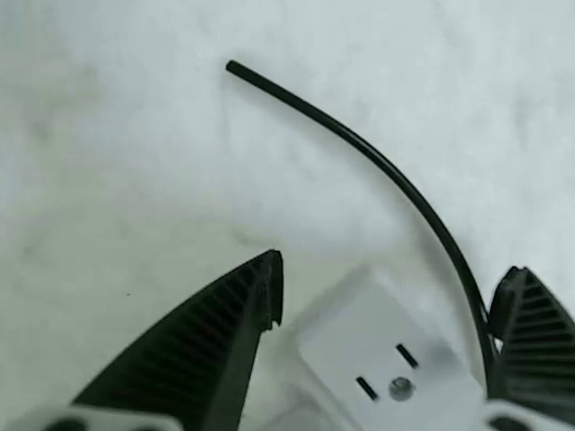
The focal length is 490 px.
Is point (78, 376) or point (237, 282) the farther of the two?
point (78, 376)

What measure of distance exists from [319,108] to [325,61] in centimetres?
1.3

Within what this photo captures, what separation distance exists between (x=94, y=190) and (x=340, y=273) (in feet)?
0.24

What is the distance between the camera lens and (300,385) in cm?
14.2

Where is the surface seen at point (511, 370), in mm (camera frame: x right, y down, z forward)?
(40, 28, 87)

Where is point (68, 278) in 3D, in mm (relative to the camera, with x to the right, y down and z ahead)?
(-64, 18, 147)

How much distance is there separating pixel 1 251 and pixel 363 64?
11.8 centimetres

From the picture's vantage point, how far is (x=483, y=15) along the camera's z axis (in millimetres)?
130

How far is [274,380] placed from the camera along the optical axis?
142 millimetres

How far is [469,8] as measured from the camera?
130 millimetres

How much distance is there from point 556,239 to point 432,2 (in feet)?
0.24

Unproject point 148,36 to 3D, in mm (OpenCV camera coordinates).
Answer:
(-39, -51, 141)

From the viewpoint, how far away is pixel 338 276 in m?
0.14

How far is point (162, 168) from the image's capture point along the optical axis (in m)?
0.14

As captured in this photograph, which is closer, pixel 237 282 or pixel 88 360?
pixel 237 282

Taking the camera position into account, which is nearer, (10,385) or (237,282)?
(237,282)

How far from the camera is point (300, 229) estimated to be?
0.14 metres

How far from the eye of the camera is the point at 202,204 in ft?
0.47

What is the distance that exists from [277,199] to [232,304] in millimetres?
38

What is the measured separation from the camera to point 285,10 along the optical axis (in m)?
0.14

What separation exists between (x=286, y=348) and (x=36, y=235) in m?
0.08
